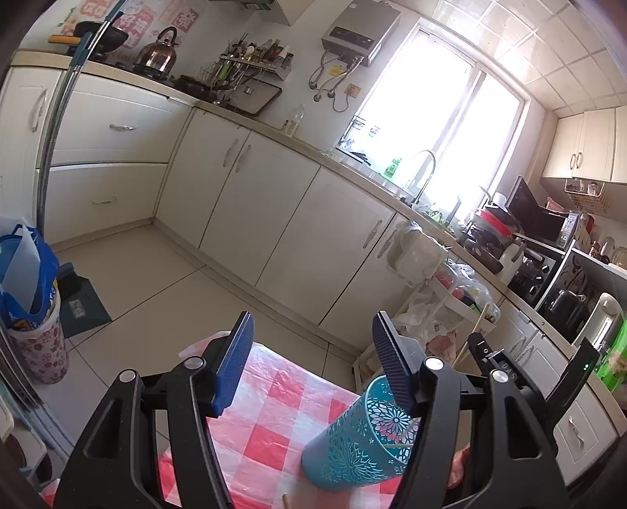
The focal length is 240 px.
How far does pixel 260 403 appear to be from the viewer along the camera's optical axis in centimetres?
30.2

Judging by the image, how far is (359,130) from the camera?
145.8 cm

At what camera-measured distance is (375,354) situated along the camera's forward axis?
1.044 meters

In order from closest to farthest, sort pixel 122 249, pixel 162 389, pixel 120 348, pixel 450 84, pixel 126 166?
pixel 162 389
pixel 120 348
pixel 126 166
pixel 122 249
pixel 450 84

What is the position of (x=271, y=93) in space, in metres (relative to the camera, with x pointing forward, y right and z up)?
(1.353, -0.269, 1.086)

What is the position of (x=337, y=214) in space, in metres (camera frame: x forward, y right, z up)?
(1.023, 0.111, 0.172)

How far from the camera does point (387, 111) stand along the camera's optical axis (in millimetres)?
1395

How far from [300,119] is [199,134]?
69.3 centimetres

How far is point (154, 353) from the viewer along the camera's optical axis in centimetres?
64.6

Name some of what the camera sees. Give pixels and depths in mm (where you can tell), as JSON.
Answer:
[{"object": "teal cup", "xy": [353, 443], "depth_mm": 185}, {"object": "floral bin", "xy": [37, 345]}, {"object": "bench", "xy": [274, 415], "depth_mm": 295}]

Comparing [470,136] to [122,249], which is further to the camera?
[470,136]

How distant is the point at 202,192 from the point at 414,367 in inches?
49.10

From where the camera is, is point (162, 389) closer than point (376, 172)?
Yes

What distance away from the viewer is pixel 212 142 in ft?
3.366

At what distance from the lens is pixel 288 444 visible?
259mm

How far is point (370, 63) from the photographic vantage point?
1.197 meters

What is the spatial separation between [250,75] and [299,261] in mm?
1291

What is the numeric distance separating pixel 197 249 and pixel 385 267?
969 millimetres
